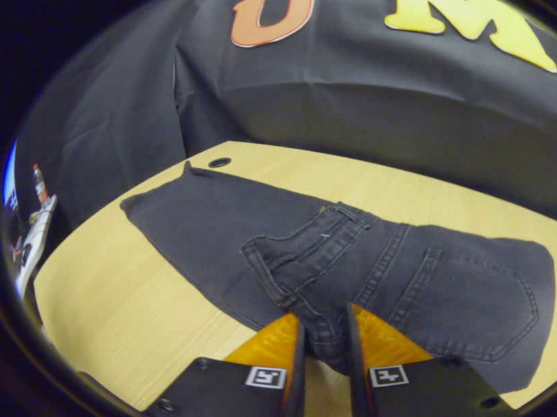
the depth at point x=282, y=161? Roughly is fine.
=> About 44 centimetres.
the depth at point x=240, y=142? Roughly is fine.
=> About 60 centimetres.
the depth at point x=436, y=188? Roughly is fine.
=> About 31 centimetres.
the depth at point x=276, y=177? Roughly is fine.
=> About 38 centimetres.
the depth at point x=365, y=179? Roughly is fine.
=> About 35 centimetres.
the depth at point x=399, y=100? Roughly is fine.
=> About 31 centimetres.
